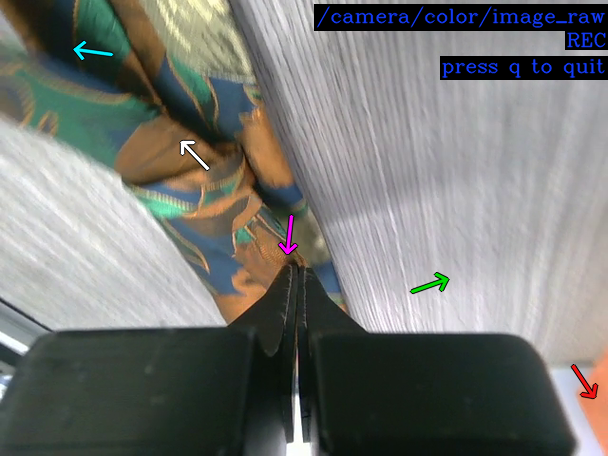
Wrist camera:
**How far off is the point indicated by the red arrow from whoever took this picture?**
27.3 centimetres.

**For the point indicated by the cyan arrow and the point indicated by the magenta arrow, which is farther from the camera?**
The point indicated by the magenta arrow.

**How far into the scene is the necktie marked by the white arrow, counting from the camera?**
11.5 centimetres.

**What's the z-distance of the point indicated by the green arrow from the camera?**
19.4 centimetres.

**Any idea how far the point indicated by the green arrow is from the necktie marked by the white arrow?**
14.7 centimetres.

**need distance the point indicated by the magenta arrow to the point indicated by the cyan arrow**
9.9 centimetres.

